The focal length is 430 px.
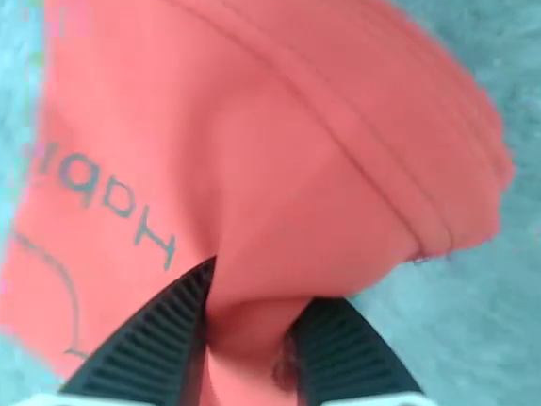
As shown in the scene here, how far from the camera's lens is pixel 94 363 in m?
0.086

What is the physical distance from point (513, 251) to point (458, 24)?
0.271 feet

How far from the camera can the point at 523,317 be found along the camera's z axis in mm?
167

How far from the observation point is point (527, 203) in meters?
0.151

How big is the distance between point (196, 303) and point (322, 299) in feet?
0.109

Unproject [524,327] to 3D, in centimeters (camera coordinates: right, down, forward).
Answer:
(9.9, 4.8, 16.8)

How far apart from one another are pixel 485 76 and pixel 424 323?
0.313ft

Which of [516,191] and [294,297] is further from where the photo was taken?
[516,191]

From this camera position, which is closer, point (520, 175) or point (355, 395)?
point (355, 395)

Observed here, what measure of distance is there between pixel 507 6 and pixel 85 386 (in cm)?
15.2

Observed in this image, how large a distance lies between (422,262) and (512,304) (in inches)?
1.50

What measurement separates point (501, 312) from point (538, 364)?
0.030 meters

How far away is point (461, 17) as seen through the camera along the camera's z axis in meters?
0.134

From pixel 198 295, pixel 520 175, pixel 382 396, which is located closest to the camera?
pixel 382 396

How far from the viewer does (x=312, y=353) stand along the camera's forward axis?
0.311ft

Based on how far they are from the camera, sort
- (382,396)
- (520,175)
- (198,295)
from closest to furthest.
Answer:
(382,396), (198,295), (520,175)

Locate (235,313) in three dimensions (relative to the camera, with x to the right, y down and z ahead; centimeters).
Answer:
(-1.0, 3.0, 11.7)

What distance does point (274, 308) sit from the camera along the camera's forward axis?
116mm

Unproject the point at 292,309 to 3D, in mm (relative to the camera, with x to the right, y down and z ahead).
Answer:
(6, 29, 116)

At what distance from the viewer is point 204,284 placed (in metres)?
0.118

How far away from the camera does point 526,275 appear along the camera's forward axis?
0.160 m

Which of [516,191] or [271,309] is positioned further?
[516,191]

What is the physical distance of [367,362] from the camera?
0.091 metres
